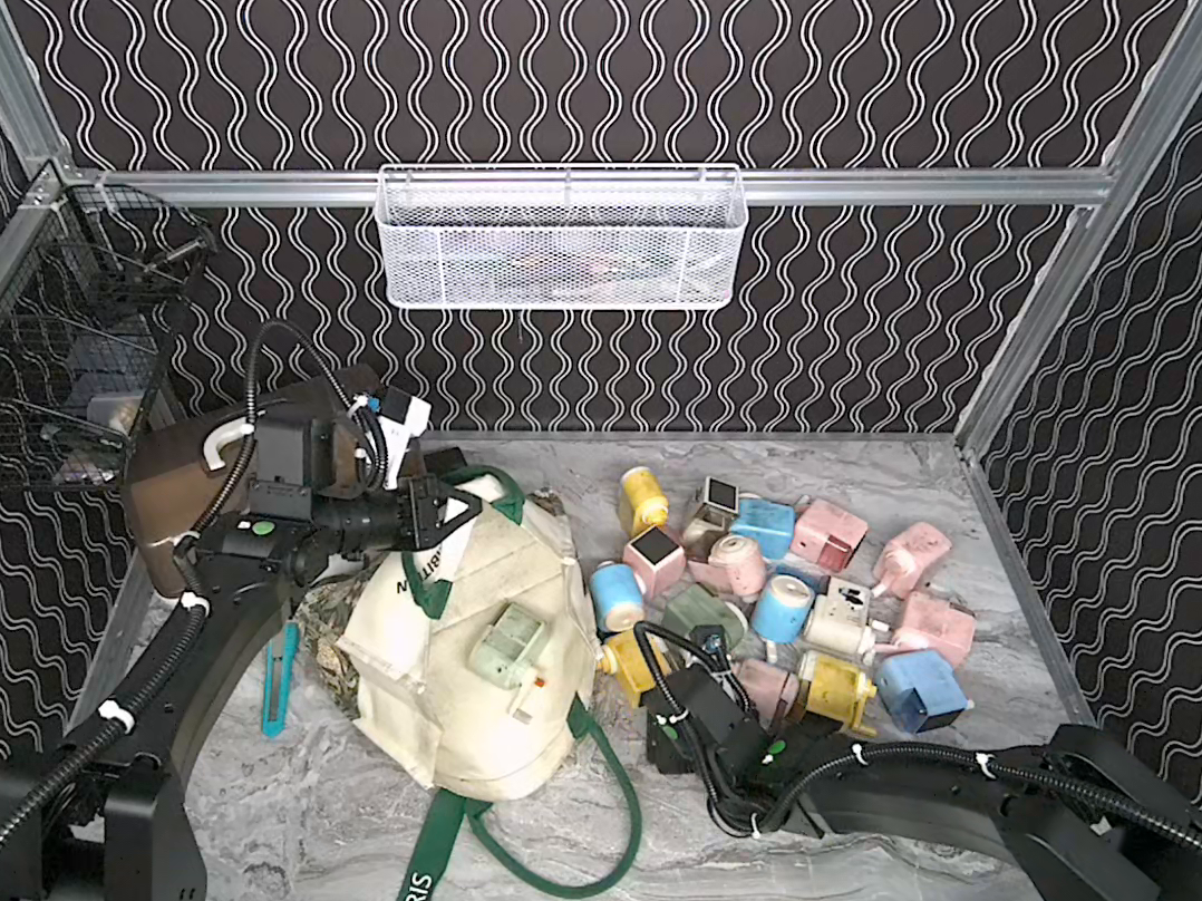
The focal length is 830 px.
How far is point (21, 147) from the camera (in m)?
0.892
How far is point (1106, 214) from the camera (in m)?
0.958
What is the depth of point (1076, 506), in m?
1.029
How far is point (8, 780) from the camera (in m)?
0.431
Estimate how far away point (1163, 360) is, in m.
0.886
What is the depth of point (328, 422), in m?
0.663
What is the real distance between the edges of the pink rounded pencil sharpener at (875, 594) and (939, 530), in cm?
10.9
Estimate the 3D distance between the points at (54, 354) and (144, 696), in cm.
65.4
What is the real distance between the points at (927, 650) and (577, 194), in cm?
65.6
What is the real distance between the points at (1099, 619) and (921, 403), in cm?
39.0
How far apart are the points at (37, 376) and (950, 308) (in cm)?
113.3
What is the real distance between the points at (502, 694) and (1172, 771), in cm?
71.4
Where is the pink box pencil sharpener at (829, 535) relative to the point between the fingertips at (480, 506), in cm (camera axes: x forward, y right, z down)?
24.9, 42.7, 3.2
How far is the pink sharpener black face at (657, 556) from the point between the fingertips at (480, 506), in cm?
28.4
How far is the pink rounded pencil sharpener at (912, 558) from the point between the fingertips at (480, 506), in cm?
54.7
